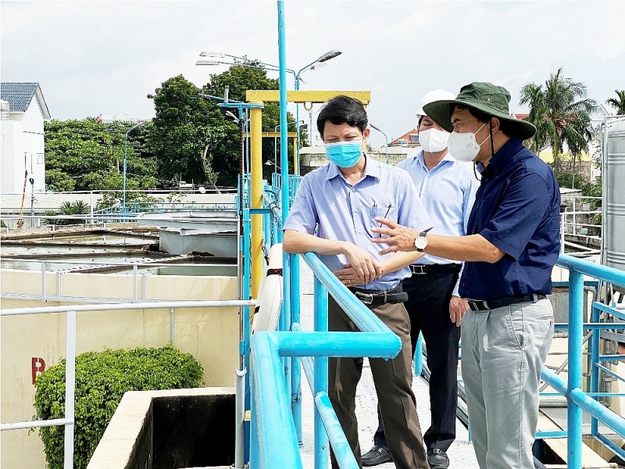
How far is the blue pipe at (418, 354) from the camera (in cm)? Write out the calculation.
Endpoints: (420, 332), (418, 376)
Actual size ≈ 32.3 cm
Size in the image = √((420 − 418)² + (376 − 332)²) = 44 px
Focal length ≈ 720 px
Depth = focal length × actual size ÷ size in the image = 720 × 32.3 ÷ 44 = 528.5 cm
